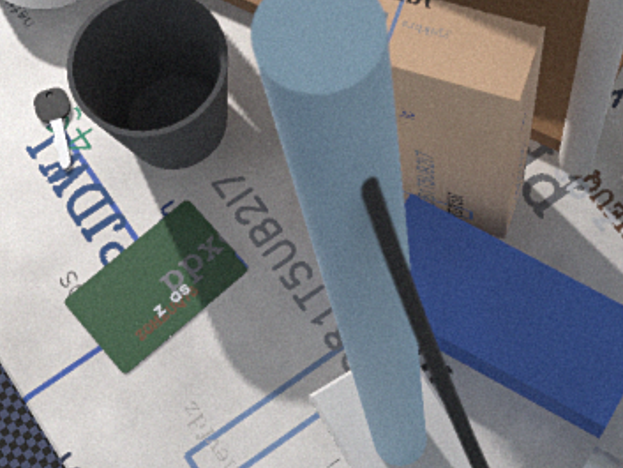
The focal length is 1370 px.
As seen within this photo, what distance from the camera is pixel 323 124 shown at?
0.271 metres

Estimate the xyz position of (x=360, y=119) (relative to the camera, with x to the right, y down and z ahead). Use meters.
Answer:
(0.010, -0.023, 0.273)

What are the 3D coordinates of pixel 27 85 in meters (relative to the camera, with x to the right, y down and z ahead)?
(-0.160, -0.083, 0.774)

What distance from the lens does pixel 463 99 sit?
568 mm

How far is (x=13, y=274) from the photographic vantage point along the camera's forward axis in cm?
73.8

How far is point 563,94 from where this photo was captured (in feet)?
2.376

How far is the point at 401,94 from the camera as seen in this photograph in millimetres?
585

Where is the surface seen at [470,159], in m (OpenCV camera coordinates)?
(0.073, -0.034, 0.629)

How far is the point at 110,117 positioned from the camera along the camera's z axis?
72.7cm

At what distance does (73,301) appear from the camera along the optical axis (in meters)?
0.729

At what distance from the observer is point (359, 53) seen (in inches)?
10.20

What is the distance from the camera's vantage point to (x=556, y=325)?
0.669m
